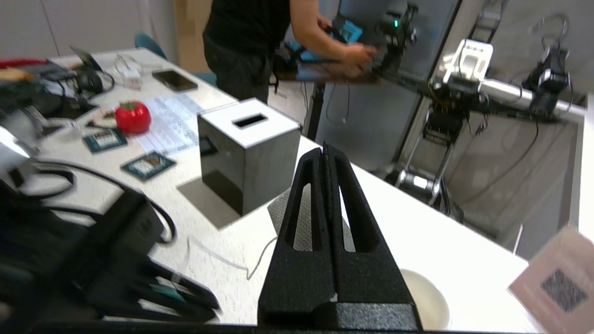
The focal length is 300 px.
At what distance from the camera does the spot at pixel (218, 105) appear? (Unit: mm) Answer: 894 mm
Depth comparison between the spot at pixel (210, 127) and the spot at pixel (124, 94): which is farther? Answer: The spot at pixel (124, 94)
Which one is closer to the lens, the spot at pixel (571, 131) or the spot at pixel (387, 278), in this image? Answer: The spot at pixel (387, 278)
